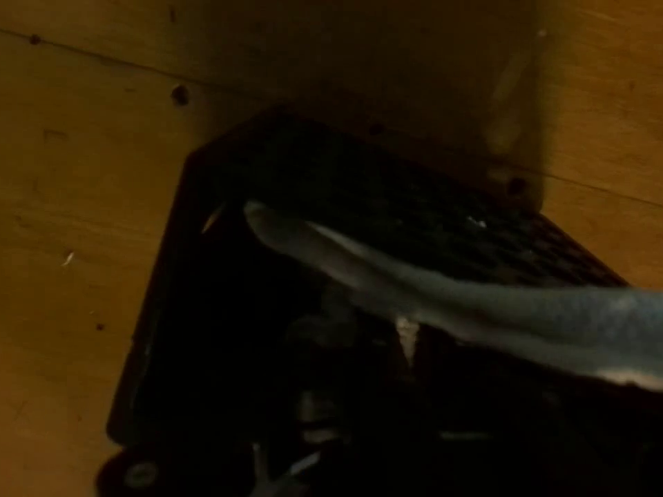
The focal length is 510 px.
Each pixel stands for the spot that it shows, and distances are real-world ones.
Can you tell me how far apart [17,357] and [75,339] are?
0.040m

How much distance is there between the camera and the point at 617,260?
24.8 cm

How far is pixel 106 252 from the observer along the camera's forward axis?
258mm

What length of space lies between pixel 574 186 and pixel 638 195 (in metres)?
0.029

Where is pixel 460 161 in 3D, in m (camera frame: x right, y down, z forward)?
(0.058, -0.039, 0.234)

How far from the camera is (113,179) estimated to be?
244 mm

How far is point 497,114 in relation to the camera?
0.744ft

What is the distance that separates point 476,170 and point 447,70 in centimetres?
4.7

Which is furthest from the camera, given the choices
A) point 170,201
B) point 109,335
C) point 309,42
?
point 109,335

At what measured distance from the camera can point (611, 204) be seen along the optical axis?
23.9cm

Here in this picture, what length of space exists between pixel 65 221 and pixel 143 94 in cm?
7.9

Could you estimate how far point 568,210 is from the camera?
0.239 m

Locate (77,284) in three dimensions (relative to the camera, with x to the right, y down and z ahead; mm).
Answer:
(-137, 19, 265)

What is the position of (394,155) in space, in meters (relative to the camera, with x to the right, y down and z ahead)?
(0.028, -0.042, 0.232)

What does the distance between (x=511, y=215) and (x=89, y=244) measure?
20.6 centimetres

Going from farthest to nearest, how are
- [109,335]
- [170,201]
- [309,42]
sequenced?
[109,335]
[170,201]
[309,42]

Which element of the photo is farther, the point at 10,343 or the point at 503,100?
the point at 10,343

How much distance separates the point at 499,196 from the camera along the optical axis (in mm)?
239

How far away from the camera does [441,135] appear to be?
0.231 m

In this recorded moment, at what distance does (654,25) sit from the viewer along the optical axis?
213 millimetres

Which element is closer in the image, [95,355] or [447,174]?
[447,174]

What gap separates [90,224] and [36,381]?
4.30 inches

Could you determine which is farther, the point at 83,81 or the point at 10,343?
the point at 10,343
